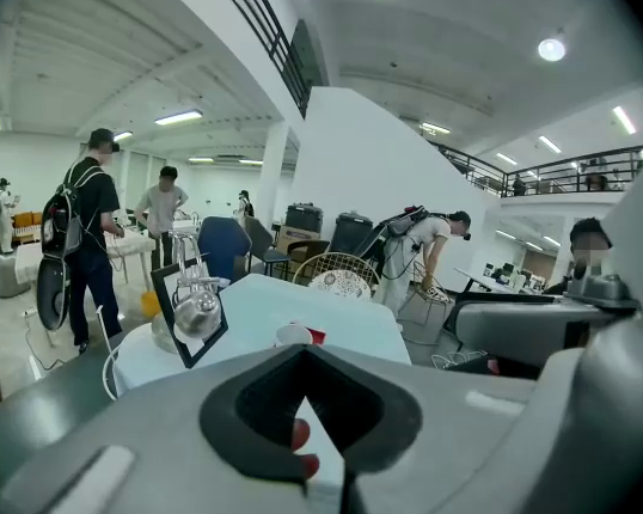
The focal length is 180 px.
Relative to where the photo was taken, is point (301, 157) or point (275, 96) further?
point (301, 157)

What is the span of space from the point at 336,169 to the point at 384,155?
89.4cm

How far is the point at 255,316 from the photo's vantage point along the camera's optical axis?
0.48 meters

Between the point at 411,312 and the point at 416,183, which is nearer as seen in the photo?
the point at 411,312

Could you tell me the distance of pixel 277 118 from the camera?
7.493ft

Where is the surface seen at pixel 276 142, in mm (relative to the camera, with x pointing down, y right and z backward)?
(-1732, -646, -2396)

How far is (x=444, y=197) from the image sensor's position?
2965 millimetres

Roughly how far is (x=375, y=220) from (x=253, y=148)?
335.6 cm

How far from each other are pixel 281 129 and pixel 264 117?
77.9 cm

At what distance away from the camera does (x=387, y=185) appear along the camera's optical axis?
3.02 metres

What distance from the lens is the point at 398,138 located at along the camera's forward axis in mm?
2831

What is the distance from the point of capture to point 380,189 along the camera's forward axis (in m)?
3.04

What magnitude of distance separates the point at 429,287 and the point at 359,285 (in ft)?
3.06

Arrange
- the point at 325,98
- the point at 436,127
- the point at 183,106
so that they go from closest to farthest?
the point at 183,106 < the point at 325,98 < the point at 436,127

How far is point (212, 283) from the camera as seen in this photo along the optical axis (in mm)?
221

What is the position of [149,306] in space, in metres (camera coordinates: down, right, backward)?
(0.521, -1.735, -1.344)

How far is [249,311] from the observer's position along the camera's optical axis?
49.9 centimetres

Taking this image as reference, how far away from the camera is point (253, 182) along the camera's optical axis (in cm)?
407.0

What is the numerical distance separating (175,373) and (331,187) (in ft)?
10.77

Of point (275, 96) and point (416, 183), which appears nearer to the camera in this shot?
point (275, 96)

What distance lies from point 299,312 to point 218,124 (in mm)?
4137

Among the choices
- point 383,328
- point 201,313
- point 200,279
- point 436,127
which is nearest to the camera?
point 201,313

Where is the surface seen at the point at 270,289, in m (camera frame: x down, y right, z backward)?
(0.126, -0.192, -0.663)
